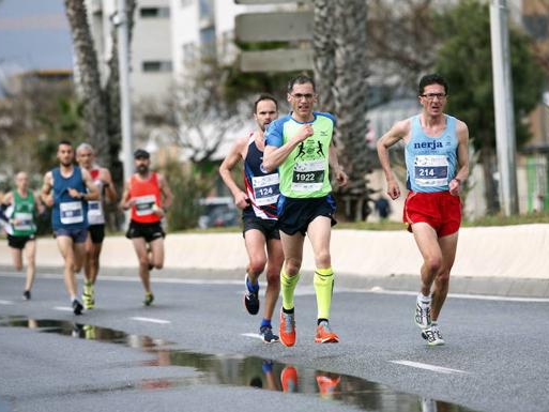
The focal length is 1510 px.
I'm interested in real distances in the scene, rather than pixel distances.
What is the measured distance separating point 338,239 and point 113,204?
1563cm

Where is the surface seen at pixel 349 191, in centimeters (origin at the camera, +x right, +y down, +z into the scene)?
(138, -28, 2790)

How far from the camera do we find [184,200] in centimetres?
3371

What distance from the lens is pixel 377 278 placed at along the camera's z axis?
20692mm

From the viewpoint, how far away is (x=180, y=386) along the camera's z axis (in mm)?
10053

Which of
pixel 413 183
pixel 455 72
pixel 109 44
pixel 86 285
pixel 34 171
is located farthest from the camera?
pixel 34 171

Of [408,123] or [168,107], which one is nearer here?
[408,123]

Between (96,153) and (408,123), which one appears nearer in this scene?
(408,123)

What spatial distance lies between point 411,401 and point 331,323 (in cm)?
593

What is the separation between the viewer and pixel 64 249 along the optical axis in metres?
18.0

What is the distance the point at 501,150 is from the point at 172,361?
1039 cm

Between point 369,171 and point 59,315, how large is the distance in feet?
35.1

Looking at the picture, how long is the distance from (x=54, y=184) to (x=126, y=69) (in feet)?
50.3

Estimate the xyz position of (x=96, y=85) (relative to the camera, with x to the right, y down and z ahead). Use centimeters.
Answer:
(-435, -296, 3710)

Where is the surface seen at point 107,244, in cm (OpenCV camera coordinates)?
(-351, 81, 3186)

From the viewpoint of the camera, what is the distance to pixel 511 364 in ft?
34.0

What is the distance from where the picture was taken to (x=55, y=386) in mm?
10561

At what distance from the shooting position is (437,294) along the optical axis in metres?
12.0

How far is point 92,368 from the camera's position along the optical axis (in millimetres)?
11638

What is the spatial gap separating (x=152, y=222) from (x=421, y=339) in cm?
732

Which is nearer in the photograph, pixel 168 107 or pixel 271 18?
pixel 271 18

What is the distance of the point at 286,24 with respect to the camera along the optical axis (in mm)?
25874

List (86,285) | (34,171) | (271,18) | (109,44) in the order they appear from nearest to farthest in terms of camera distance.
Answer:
1. (86,285)
2. (271,18)
3. (109,44)
4. (34,171)
